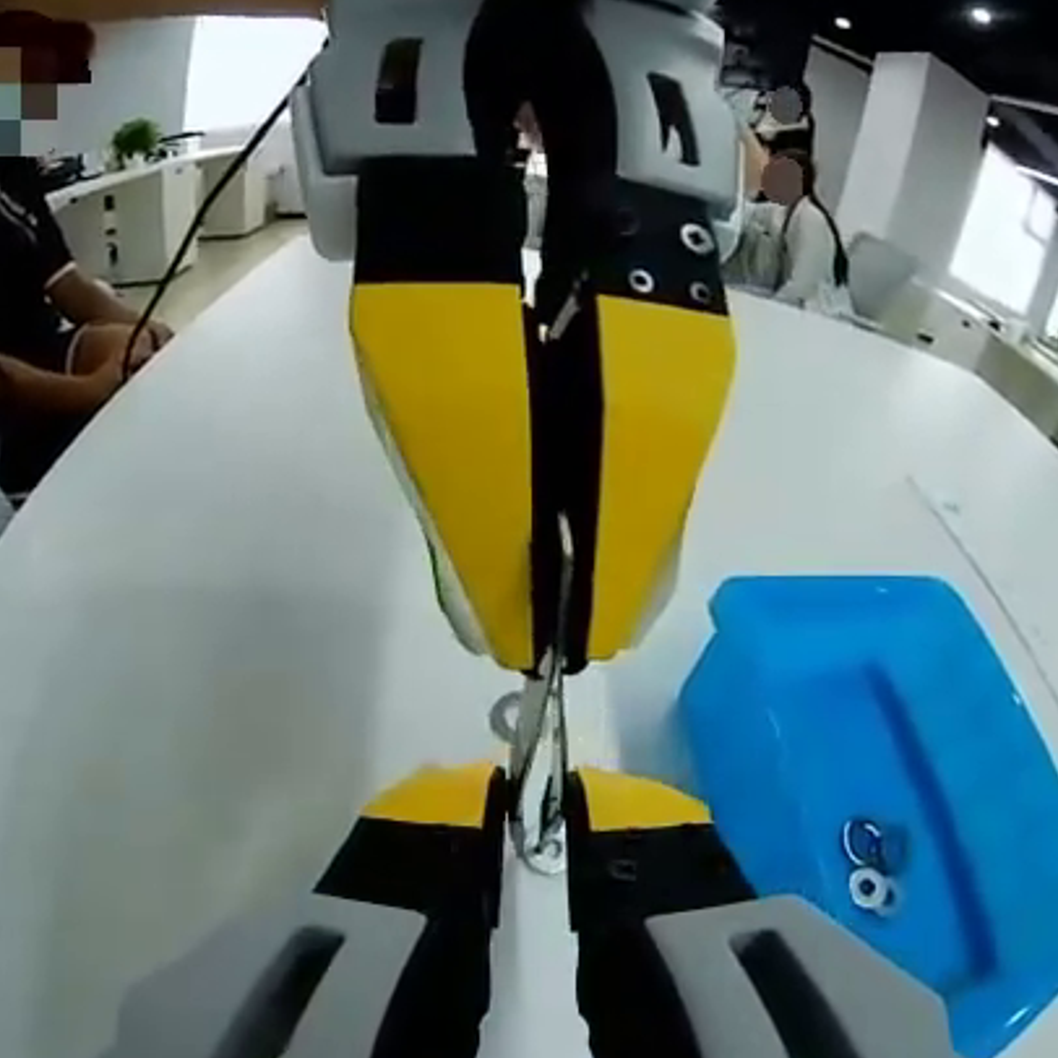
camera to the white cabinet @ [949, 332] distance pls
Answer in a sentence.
That's 2.345m.

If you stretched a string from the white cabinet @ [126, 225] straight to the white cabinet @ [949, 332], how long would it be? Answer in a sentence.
That's roughly 4.727m.

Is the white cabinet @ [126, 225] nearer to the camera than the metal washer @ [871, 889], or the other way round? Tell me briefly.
Should be the metal washer.

